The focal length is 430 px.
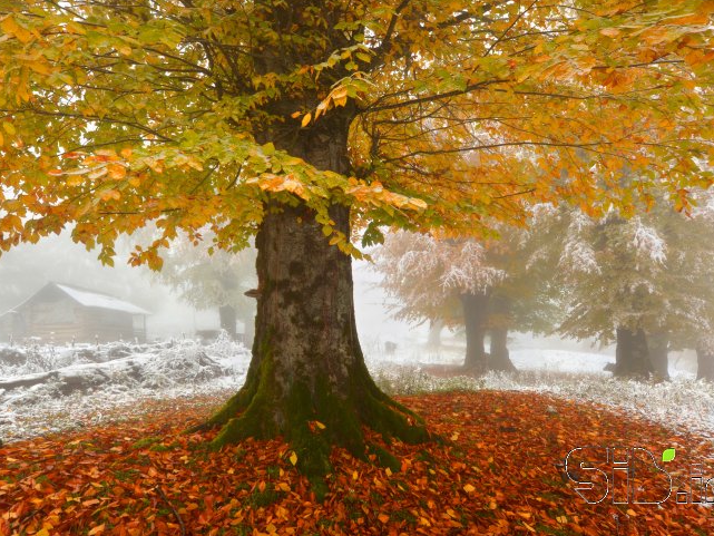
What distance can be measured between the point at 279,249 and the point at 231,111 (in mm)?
1513

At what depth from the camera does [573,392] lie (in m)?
10.7

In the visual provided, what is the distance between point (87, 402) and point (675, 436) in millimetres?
11470

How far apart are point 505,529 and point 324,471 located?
1.57 m

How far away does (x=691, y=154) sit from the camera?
483 cm

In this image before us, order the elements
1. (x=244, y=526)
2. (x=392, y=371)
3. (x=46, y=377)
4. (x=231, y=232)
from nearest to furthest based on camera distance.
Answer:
(x=244, y=526), (x=231, y=232), (x=46, y=377), (x=392, y=371)

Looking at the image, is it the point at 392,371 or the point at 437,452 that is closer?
the point at 437,452

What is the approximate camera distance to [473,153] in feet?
44.3

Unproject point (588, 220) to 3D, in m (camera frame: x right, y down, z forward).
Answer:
(6.85, -1.43, 13.42)

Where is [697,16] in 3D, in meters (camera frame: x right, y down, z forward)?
(1.71, -1.27, 2.30)

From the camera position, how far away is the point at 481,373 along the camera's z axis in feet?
57.3

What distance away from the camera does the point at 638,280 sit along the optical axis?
13035mm

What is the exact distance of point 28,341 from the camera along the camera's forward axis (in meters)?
24.5

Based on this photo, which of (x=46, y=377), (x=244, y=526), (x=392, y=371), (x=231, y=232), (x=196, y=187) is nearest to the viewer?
(x=244, y=526)

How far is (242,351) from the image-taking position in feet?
67.1

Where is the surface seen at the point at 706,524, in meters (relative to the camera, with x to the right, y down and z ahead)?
(3.17, 2.33, 4.21)

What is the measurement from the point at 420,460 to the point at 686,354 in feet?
130

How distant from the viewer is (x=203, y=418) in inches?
246

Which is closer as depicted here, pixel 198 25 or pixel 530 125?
pixel 198 25

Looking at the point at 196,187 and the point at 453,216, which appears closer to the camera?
the point at 196,187

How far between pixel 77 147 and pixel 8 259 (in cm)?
4796

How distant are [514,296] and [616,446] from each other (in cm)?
1252

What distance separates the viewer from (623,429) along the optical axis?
684 centimetres
